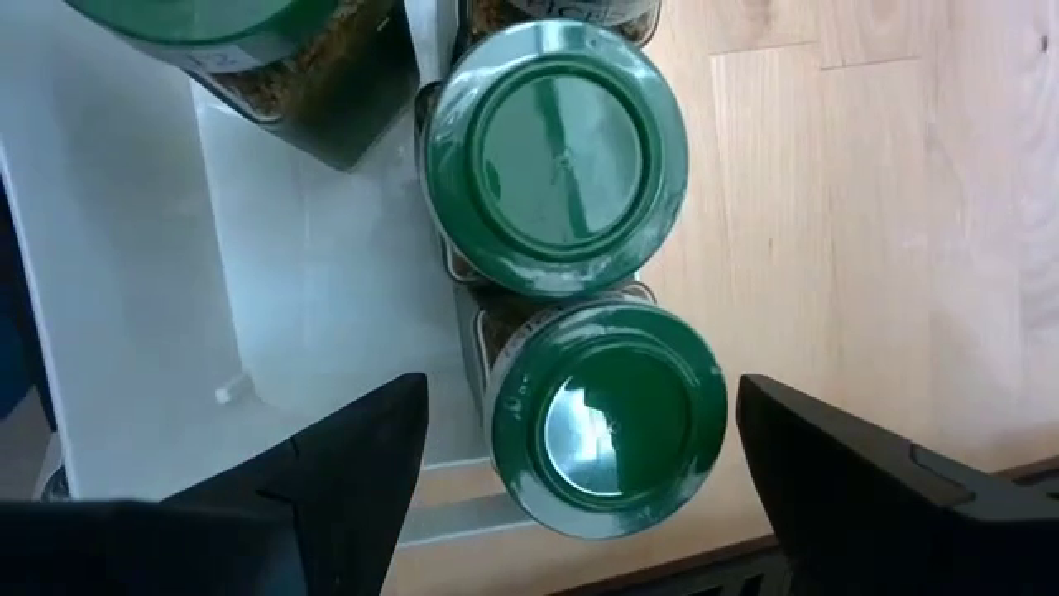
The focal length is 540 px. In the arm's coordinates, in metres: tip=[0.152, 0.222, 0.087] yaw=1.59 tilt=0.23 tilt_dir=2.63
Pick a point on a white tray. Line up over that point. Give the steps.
White tray: at (315, 331)
Where the gripper would land: (583, 392)
Gap right in the picture ≈ -0.077 m
Gap up in the picture ≈ -0.005 m, after correcting for the viewing angle (in raw pixels, the point is above the landing spot)
Picture right, in the arm's axes = (cos(yaw), sin(yaw)) = (cos(1.59), sin(1.59)) = (-0.019, 1.000)
Picture up, in the arm's axes = (-sin(yaw), cos(yaw)) = (-1.000, -0.019)
Move = gap right × picture right + gap up × picture up = -0.077 × (-0.019, 1.000) + (-0.005) × (-1.000, -0.019) = (0.006, -0.077) m
Target = tip + move = (0.152, 0.222) + (0.006, -0.077) = (0.158, 0.145) m
Length of the move = √(0.006² + (-0.077)²) = 0.077 m
Lined up before the move (within 0.02 m)? 0.077 ≥ 0.02, so no
